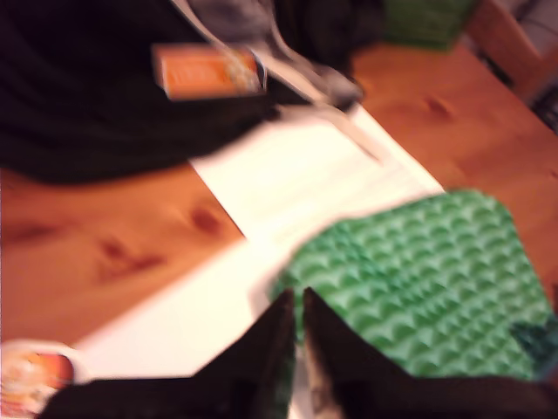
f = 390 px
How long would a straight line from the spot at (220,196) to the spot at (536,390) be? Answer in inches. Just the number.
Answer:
11.1
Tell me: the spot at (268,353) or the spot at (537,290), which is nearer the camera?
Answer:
spot at (268,353)
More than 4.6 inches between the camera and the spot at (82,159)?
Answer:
Yes.
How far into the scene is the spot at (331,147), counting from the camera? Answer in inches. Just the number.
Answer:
15.3
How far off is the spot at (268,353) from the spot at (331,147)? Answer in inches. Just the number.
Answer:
12.5
